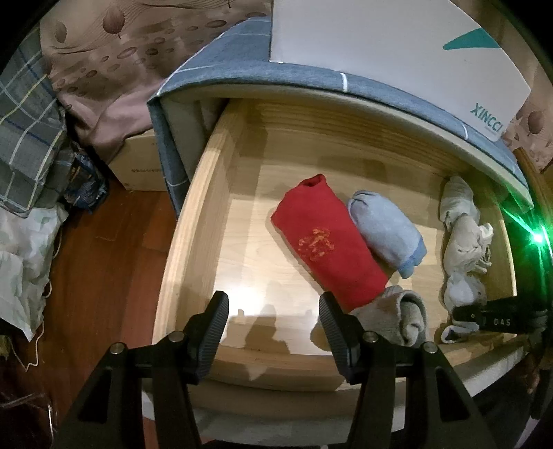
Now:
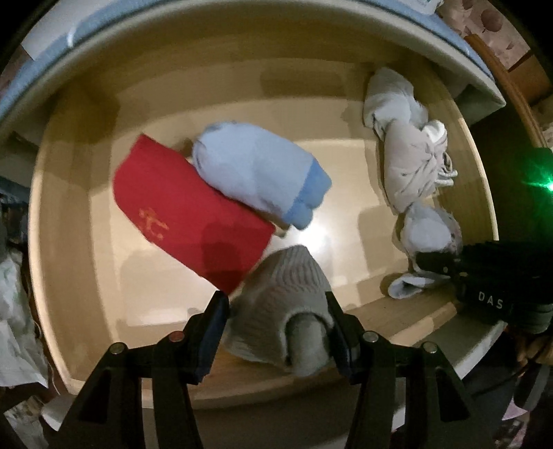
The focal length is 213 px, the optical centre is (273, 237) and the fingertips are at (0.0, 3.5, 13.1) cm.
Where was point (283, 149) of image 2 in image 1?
[408, 223]
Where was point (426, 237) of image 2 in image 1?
[461, 293]
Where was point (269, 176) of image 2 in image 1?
[402, 238]
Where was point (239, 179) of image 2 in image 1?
[384, 233]
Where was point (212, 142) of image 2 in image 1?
[371, 203]
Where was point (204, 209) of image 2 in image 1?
[359, 245]
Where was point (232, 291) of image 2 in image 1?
[357, 306]
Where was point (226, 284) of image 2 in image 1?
[357, 300]
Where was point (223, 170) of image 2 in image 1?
[376, 225]
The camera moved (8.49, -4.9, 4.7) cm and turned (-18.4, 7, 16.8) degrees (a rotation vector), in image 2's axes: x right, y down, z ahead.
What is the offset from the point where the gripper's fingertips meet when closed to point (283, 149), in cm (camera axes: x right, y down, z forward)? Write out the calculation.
In image 1: (408, 223)
Lens distortion: too large to triangulate
Depth ~ 12.4 cm
Right of the camera ~ 0.6 cm
Down from the camera ~ -5.5 cm
From the fingertips = (right, down, depth) - fingertips = (0.6, -5.5, 12.4) - (0.0, 3.5, 13.1) = (0.6, -9.0, -0.7) cm
Would closing now pinch that exact spot? no
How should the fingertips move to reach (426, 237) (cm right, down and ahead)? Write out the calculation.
In image 1: (461, 293)
Lens distortion: too large to triangulate
Depth ~ 14.3 cm
Right of the camera ~ 12.7 cm
Down from the camera ~ 0.0 cm
From the fingertips = (right, down, depth) - fingertips = (12.7, 0.0, 14.3) - (0.0, 3.5, 13.1) = (12.7, -3.5, 1.2) cm
Would closing now pinch that exact spot? no
